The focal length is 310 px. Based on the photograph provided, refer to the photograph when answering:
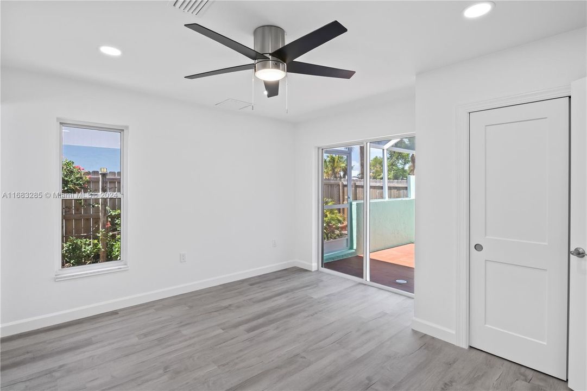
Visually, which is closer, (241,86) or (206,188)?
(241,86)

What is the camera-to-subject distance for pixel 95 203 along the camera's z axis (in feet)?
11.6

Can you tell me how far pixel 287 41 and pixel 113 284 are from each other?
3243mm

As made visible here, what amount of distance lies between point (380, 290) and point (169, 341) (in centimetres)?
271

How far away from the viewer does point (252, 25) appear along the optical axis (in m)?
2.13

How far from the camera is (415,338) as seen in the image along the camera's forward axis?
2.88 m

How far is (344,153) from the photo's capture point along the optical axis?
4898 mm

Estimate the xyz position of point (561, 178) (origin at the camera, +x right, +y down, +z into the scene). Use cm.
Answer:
(197, -12, 225)

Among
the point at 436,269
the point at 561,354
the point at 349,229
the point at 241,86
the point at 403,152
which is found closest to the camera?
the point at 561,354

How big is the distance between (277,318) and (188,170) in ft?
7.34

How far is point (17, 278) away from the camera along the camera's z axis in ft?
9.75

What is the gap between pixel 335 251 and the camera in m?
5.10

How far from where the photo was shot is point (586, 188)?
2055mm

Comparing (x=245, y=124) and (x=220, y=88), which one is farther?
(x=245, y=124)

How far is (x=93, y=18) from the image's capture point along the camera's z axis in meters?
2.07

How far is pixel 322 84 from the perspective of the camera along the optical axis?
337 centimetres

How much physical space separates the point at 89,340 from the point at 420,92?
3937 millimetres

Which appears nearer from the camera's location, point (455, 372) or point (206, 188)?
point (455, 372)

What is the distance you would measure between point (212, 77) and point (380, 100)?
6.97 feet

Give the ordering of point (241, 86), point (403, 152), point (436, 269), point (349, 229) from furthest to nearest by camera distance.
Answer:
point (349, 229) > point (403, 152) > point (241, 86) > point (436, 269)

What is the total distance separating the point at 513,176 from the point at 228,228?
11.6 ft

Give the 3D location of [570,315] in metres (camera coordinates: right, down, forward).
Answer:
(1.94, 0.84, 2.15)

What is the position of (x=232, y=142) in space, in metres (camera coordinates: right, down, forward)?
(-0.92, -0.80, 4.60)
